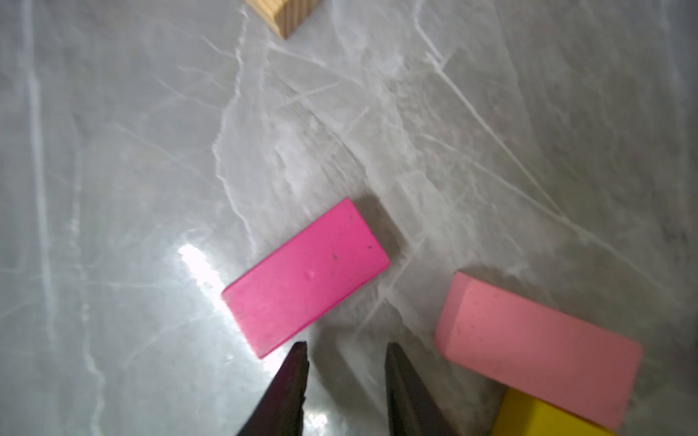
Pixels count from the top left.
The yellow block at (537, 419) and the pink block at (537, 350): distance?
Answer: Somewhere around 2.2 centimetres.
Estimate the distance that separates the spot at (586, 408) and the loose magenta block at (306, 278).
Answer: I get 10.5 centimetres.
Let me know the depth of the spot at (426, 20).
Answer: It's 10.8 centimetres away.
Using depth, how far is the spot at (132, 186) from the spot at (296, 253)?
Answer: About 8.7 centimetres.
